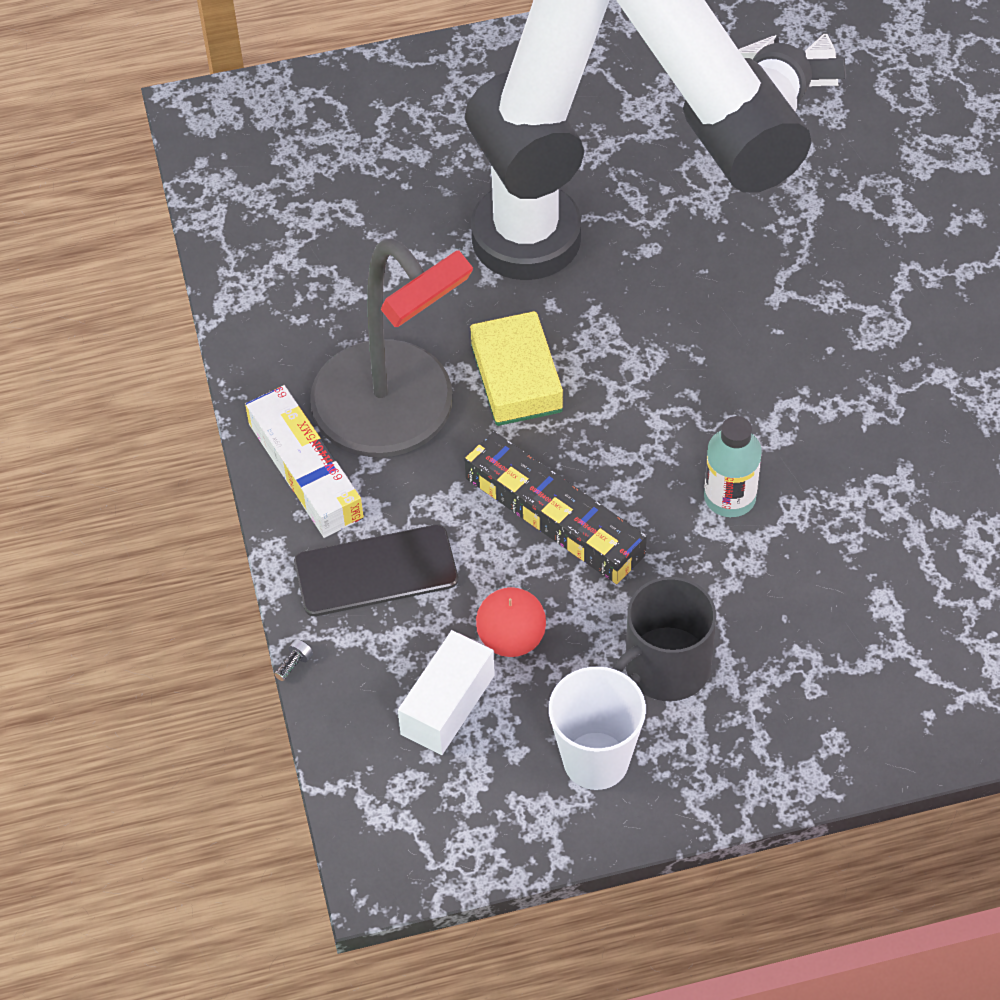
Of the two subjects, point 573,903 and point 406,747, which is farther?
point 573,903

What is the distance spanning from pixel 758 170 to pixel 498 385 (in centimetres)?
34.9

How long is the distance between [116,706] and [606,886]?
1.225 metres

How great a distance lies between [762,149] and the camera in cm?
231.2

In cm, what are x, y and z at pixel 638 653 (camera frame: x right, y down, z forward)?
(13.0, 14.5, 220.5)

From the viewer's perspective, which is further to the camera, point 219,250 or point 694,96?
point 219,250

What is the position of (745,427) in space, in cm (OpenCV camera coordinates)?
(24.1, -7.1, 230.2)

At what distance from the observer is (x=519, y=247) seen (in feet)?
8.358

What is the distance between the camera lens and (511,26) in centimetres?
278.9

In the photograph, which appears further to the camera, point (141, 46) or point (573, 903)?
point (141, 46)

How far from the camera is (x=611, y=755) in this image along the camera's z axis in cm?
213.5

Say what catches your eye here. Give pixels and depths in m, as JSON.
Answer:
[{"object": "cup", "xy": [596, 723], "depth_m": 2.230}, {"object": "block", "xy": [446, 692], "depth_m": 2.217}]

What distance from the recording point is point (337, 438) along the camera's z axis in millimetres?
2432

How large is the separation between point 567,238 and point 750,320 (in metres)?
0.219

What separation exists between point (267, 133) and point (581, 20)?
525mm

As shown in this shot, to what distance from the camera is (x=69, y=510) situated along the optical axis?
3416mm

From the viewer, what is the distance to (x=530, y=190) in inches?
96.62

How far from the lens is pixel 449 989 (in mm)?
2982
